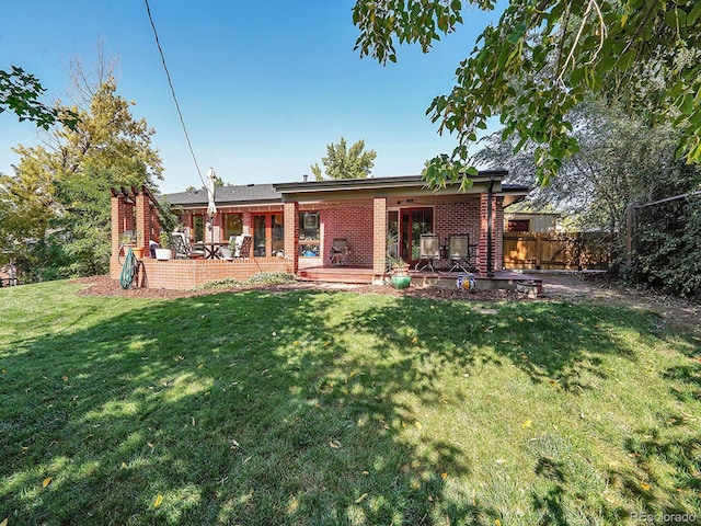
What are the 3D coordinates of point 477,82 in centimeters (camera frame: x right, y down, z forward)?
(88, -125, 220)

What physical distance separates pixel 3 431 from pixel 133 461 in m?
1.27

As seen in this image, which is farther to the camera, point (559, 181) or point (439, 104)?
point (559, 181)

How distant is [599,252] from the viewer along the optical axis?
42.3 ft

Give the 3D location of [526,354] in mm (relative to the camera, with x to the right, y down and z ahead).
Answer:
(2209, 1149, 3965)

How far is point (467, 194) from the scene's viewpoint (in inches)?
373

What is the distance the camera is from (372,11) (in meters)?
2.92

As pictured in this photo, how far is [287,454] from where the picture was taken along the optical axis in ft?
7.63

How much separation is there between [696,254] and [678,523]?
284 inches

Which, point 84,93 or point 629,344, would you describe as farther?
point 84,93

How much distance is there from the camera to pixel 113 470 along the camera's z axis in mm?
2127

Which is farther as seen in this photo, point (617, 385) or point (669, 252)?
point (669, 252)

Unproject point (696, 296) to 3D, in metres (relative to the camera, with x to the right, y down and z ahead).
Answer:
(7.18, 0.69, 6.55)

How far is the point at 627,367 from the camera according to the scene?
360cm

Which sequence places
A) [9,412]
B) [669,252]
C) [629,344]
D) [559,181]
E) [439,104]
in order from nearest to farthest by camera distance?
1. [439,104]
2. [9,412]
3. [629,344]
4. [669,252]
5. [559,181]

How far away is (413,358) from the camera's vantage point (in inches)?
152

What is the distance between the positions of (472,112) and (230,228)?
14.8 m

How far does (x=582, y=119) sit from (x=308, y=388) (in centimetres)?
1407

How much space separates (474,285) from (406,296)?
207cm

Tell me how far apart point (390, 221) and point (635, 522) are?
37.3ft

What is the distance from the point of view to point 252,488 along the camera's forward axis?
6.64ft

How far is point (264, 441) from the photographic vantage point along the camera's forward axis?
2.45 m

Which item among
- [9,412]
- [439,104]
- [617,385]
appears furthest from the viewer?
[617,385]
